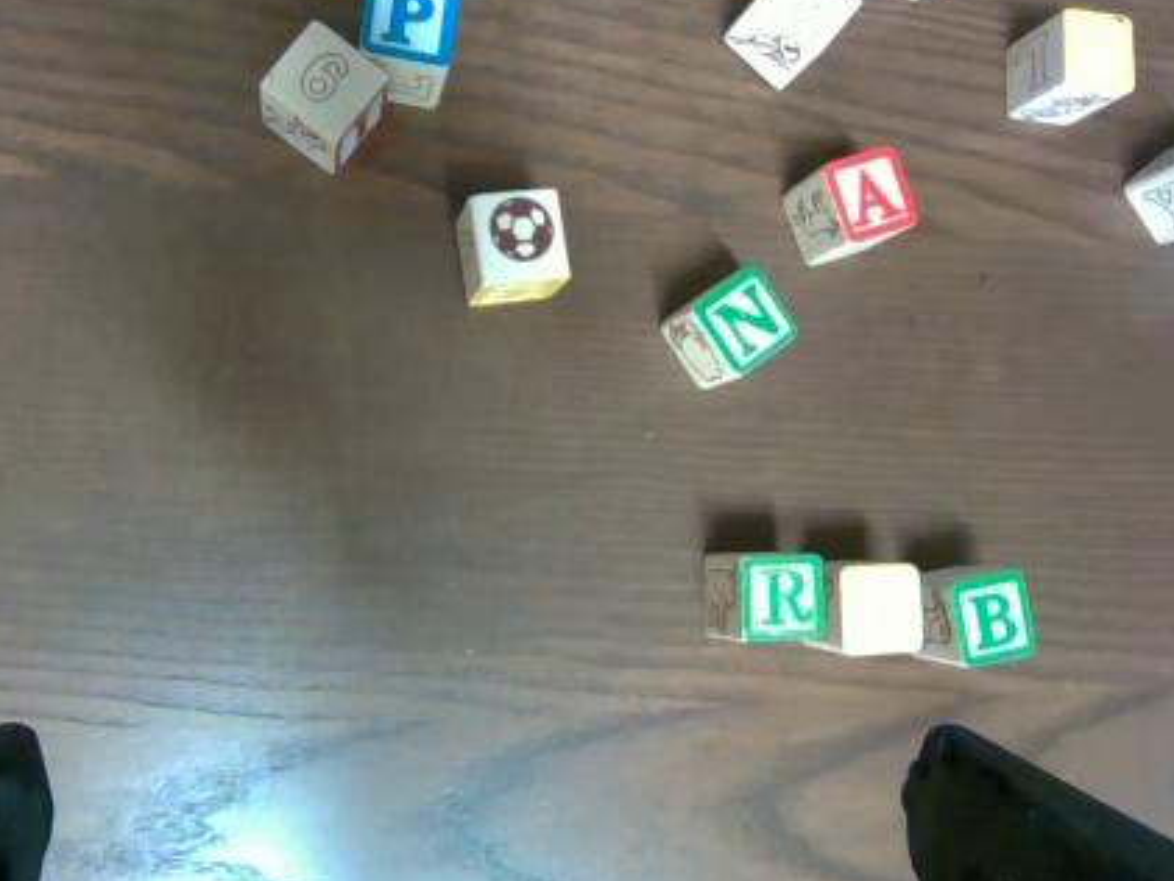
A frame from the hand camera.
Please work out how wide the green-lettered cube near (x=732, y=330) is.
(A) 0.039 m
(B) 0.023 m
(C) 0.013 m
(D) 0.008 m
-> (A)
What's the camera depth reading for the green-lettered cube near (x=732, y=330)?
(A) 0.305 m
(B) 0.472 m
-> (A)
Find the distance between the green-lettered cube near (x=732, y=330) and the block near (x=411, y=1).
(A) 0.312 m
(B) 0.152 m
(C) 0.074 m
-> (B)
